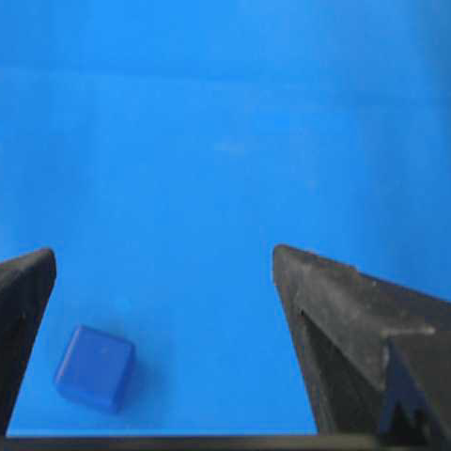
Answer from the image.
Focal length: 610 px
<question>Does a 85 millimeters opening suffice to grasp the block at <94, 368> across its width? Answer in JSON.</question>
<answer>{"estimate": true}</answer>
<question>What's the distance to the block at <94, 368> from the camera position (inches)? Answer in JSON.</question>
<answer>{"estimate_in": 14.6}</answer>
